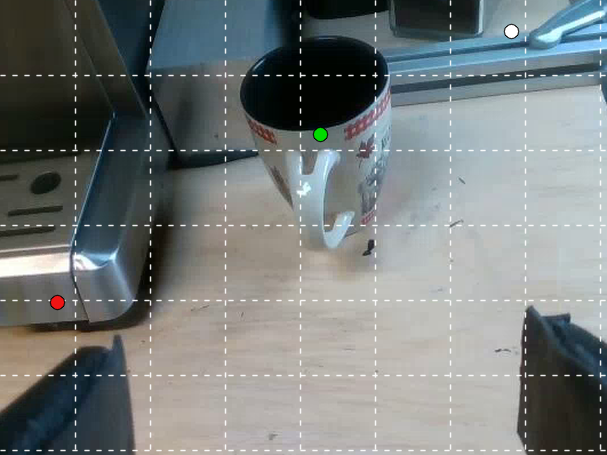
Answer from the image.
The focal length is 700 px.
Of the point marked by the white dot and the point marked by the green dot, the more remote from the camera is the point marked by the white dot.
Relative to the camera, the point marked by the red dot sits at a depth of 16 inches.
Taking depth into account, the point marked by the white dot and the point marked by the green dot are 10 inches apart.
